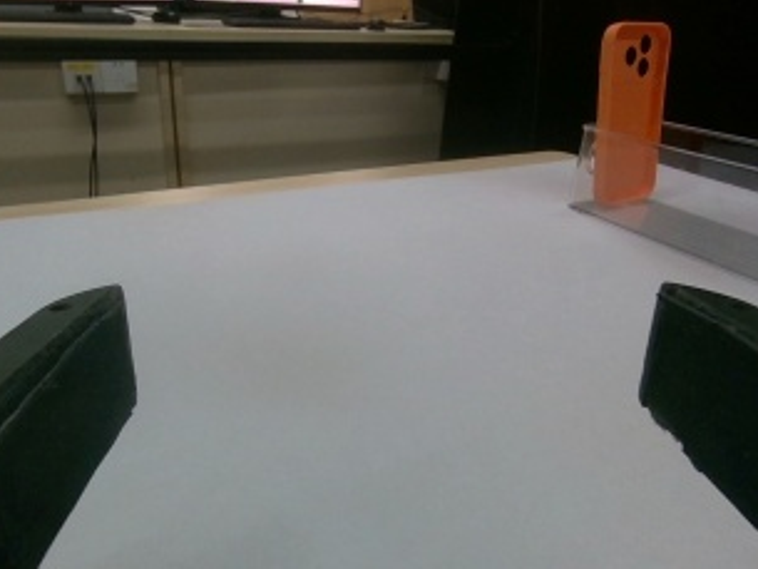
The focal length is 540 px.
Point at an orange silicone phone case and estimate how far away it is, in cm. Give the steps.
Location: (634, 48)
Edge pixels: (620, 202), (638, 24)
Size in pixels = √((638 − 620)² + (202 − 24)²) = 179 px
Real size ≈ 15.3 cm
Distance = focal length × real size ÷ size in pixels = 540 × 15.3 ÷ 179 = 46.2 cm
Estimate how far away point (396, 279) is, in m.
0.346
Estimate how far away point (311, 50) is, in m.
1.351
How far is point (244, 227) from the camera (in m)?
0.408
